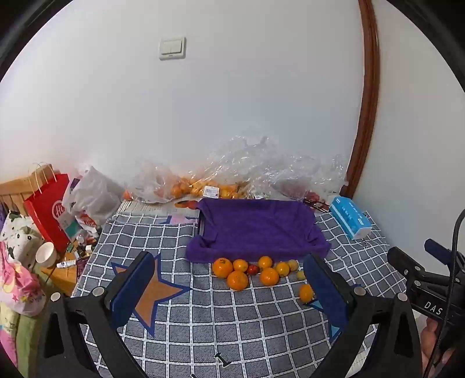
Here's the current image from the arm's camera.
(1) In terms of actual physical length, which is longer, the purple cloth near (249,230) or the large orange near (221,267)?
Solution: the purple cloth
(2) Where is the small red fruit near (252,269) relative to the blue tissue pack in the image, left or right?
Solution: left
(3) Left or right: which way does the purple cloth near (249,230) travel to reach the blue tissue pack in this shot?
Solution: right
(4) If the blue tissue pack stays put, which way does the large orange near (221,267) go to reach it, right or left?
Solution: right
